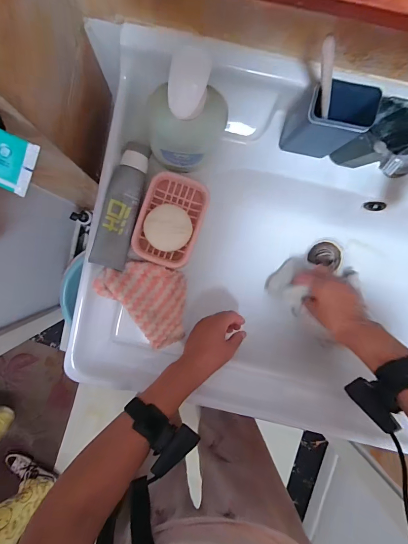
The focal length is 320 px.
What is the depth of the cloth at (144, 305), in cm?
48.9
